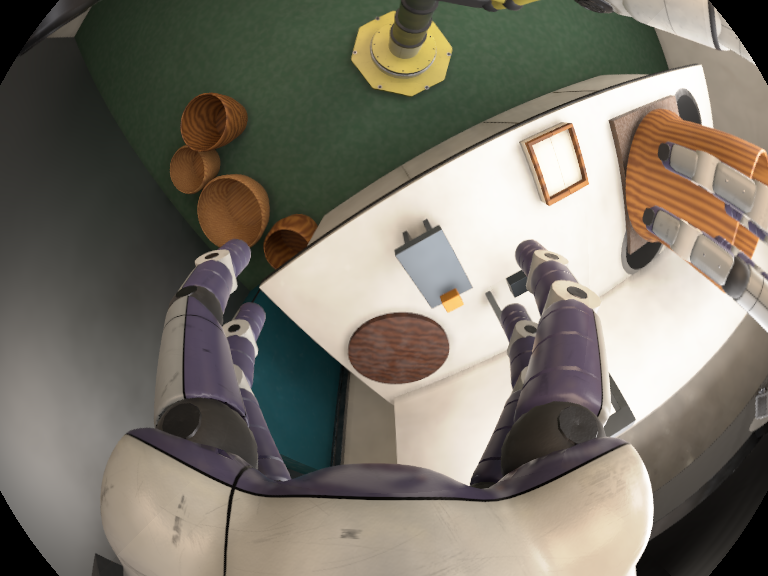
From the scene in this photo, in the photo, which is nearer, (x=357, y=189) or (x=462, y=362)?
(x=462, y=362)

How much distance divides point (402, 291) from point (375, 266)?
0.464 ft

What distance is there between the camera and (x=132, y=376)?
2.836 ft

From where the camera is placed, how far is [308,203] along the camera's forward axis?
1.657m

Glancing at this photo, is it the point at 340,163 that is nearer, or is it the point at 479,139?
the point at 479,139

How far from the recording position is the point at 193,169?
1.422 m

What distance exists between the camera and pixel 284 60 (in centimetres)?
109.2

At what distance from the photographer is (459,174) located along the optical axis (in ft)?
2.320

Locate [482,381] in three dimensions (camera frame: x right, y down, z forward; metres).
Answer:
(0.459, 0.436, 1.108)

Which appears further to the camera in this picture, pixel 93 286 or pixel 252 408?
pixel 93 286

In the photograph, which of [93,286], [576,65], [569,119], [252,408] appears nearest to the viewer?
[252,408]

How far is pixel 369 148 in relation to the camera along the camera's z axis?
4.808 feet

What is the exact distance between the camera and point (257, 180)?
153.8cm

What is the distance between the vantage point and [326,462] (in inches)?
60.18

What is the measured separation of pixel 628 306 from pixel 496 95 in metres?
1.434

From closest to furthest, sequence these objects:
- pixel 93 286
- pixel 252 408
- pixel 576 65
pixel 252 408
pixel 93 286
pixel 576 65

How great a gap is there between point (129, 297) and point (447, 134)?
7.164ft

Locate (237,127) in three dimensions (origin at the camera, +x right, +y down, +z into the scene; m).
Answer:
(-0.854, -0.936, 1.158)

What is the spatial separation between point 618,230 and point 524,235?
519mm

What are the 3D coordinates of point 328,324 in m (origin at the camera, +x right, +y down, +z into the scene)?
(-0.223, 0.146, 1.027)

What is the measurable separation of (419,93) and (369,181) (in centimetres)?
66.0

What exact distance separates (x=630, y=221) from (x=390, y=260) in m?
1.044

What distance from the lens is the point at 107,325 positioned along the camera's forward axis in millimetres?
826
